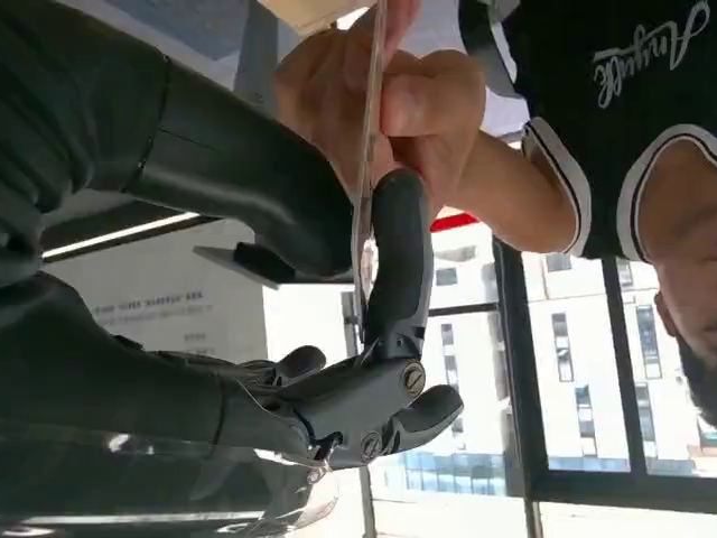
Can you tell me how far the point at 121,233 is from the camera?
3.855m

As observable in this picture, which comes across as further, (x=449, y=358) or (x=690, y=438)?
(x=449, y=358)

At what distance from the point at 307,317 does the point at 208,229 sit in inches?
37.27

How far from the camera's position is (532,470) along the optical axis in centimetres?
324.6

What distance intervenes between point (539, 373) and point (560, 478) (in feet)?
2.272

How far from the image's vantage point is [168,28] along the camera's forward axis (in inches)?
75.82

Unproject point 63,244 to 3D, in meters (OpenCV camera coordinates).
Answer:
(-2.486, -0.202, 4.173)

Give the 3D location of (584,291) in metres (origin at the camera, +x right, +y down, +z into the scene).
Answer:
(1.534, 0.157, 3.219)

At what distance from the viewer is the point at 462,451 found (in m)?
3.661

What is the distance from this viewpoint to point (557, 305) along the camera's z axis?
3290mm

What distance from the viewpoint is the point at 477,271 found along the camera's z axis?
3.722m

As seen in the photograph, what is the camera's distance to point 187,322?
11.434 ft

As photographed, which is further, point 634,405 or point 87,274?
point 87,274

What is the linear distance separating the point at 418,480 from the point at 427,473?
0.100 meters

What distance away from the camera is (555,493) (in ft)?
10.357

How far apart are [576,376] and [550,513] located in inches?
37.63

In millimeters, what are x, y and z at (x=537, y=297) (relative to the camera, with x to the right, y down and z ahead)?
(1260, 202, 3361)

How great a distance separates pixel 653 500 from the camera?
286.6cm

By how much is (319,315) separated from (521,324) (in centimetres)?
148.9

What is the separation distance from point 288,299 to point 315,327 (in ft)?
1.193
